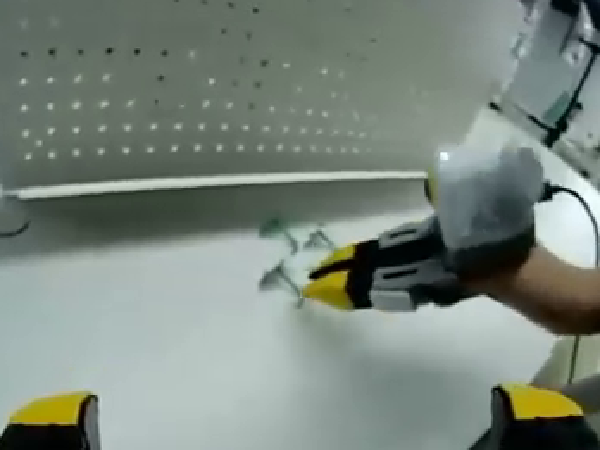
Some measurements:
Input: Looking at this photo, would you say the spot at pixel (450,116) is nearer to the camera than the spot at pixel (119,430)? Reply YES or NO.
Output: NO
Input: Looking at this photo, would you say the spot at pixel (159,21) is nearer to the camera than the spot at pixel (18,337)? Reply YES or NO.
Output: NO
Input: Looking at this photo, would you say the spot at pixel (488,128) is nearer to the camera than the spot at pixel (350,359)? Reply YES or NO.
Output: NO
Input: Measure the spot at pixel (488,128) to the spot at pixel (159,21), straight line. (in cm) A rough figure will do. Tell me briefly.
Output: 137 cm
